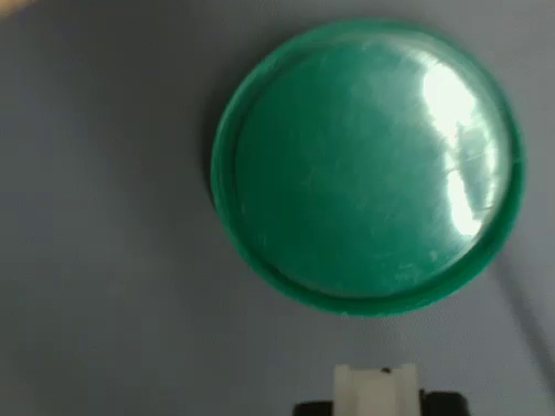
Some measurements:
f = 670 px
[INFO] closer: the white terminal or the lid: white terminal
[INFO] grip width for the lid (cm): 8.8
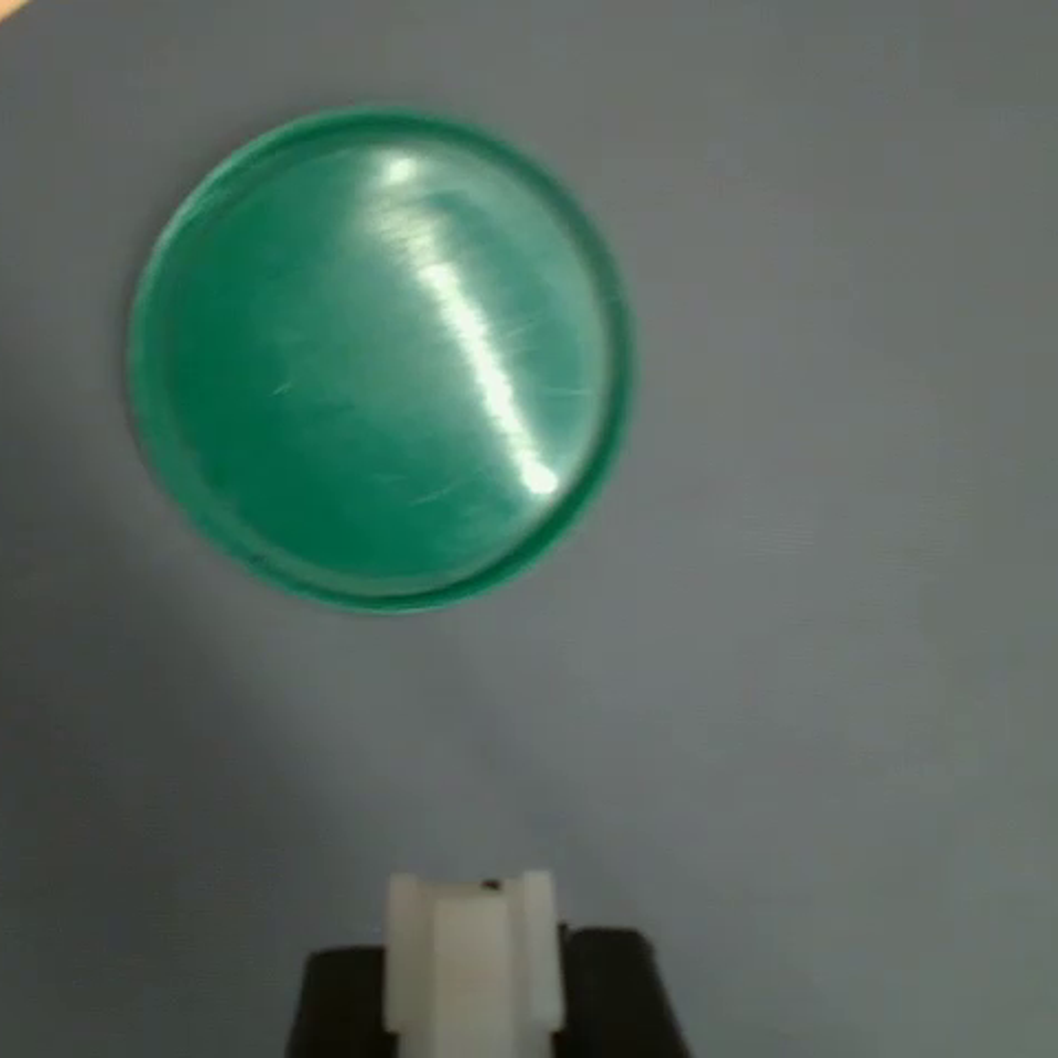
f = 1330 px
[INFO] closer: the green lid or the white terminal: white terminal
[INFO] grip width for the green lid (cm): 9.0
